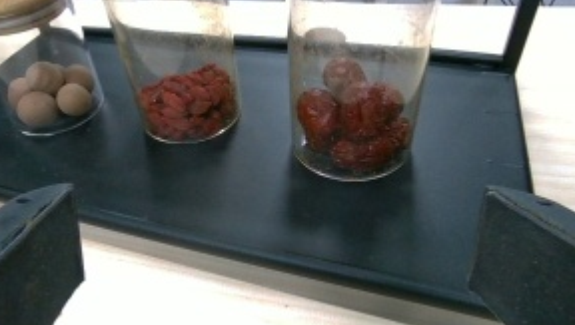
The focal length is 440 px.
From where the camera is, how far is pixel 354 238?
20.1cm

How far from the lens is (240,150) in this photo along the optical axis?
0.821ft

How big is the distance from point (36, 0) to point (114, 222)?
0.418 ft

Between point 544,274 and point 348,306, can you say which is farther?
point 348,306

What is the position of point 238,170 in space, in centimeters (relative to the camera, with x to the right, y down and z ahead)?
(-2.7, 0.4, 23.8)

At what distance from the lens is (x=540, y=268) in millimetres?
81

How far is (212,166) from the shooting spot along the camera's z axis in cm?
24.1

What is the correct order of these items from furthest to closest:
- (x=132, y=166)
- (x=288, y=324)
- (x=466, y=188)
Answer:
(x=132, y=166), (x=466, y=188), (x=288, y=324)

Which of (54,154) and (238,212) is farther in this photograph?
(54,154)

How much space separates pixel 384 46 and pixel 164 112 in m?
0.127

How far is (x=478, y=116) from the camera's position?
0.266m

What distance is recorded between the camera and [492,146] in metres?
0.245

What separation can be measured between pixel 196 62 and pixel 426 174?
0.434 ft

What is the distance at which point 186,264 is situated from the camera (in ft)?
0.660

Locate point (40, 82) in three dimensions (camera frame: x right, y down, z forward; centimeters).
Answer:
(-14.7, -4.8, 24.4)

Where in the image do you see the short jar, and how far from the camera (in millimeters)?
(32, 52), 233 millimeters

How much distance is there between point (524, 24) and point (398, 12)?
15.1cm

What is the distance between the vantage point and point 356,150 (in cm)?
21.6
